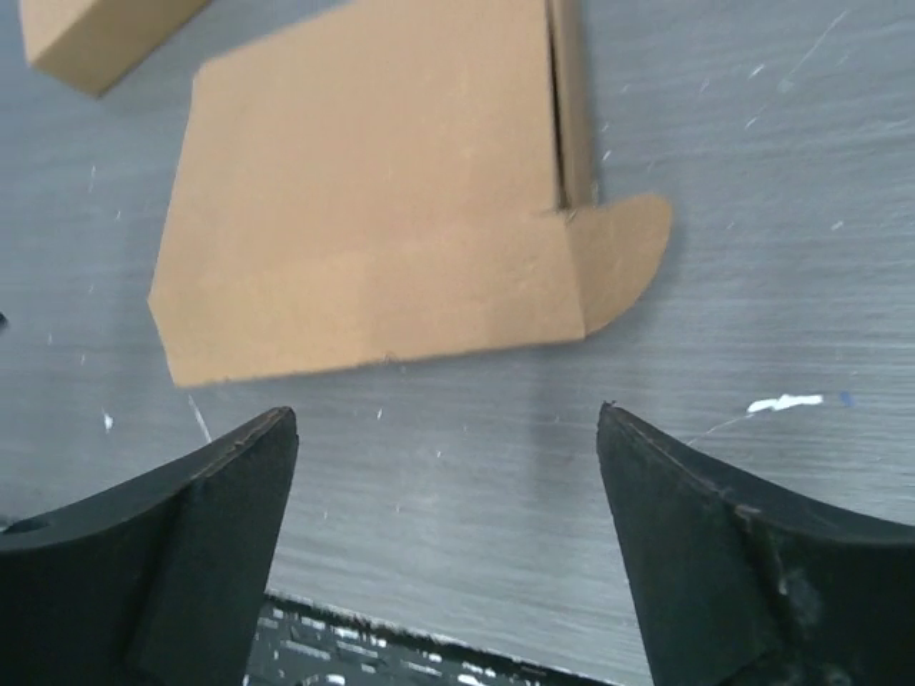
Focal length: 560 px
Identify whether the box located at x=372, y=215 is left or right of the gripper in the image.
left
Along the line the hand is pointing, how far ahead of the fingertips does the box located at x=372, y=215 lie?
16.6 centimetres
